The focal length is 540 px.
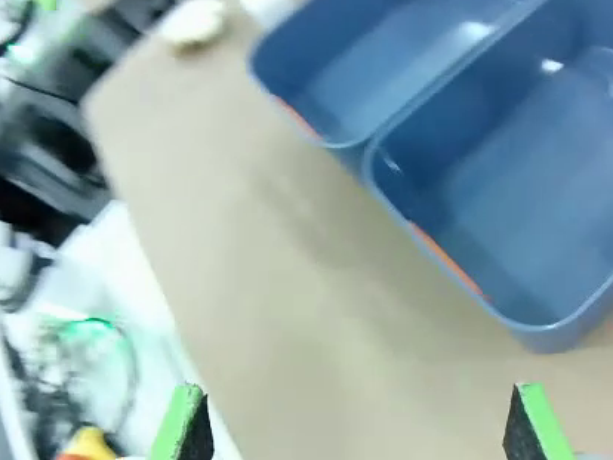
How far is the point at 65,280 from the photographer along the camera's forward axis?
821 mm

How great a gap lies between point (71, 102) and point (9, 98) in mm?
235

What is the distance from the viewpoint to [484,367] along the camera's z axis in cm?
37.6

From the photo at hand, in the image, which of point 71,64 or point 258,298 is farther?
point 71,64

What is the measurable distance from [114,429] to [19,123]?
142.9cm

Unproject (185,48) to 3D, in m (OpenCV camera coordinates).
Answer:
(-0.187, -0.280, 0.780)

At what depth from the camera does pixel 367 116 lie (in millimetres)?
535

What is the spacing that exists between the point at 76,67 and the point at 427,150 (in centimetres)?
180.8

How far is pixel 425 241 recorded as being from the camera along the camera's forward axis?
344 mm

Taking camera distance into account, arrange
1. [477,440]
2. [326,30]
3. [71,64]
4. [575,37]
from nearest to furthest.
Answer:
[477,440] < [575,37] < [326,30] < [71,64]

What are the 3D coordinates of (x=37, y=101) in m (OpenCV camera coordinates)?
(-0.961, -0.465, 1.718)

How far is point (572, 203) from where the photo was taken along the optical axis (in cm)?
38.9

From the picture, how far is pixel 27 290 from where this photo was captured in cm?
77.1

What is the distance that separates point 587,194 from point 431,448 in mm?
234

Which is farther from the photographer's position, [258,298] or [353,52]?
[353,52]

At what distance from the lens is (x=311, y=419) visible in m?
0.426

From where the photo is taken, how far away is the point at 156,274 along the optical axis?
1.949ft

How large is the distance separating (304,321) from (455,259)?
5.69 inches

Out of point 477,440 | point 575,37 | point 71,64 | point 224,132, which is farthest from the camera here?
point 71,64

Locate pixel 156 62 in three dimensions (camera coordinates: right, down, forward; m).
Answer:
(-0.241, -0.267, 0.806)

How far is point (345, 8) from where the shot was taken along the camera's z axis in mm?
540

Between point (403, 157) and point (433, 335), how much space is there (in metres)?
0.143

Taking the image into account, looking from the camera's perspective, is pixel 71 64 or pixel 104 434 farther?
pixel 71 64
